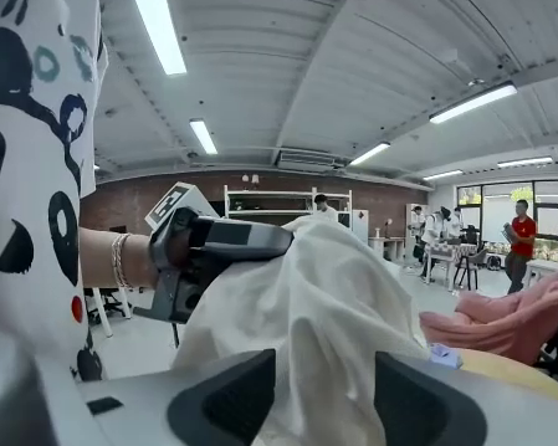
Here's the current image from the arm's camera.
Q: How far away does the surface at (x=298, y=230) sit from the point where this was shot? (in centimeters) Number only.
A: 15.9
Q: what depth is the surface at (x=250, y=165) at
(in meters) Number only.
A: 4.896
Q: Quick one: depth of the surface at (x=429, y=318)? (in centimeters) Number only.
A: 67.6
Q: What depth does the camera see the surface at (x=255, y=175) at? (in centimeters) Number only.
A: 440.8
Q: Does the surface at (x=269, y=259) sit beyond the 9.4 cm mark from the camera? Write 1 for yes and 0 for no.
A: 1
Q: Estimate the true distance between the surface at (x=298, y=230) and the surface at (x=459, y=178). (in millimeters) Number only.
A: 6662
